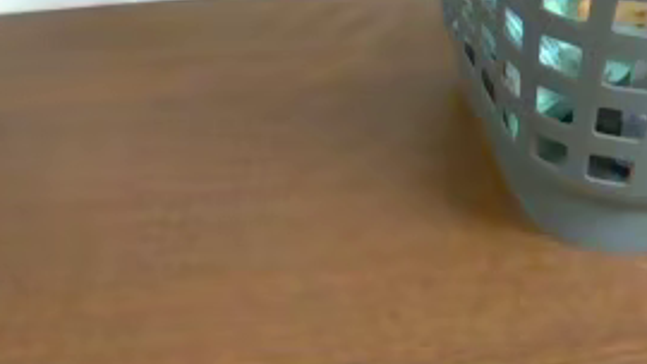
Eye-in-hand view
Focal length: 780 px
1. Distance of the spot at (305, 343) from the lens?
31.7 cm
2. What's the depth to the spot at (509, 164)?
39.1 cm
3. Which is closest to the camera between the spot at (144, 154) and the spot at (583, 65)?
The spot at (583, 65)
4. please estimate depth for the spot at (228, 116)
46.2 cm
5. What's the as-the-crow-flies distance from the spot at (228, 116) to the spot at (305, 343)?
18.6 cm
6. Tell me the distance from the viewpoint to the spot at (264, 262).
35.8 cm
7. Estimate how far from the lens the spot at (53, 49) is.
54.5 cm
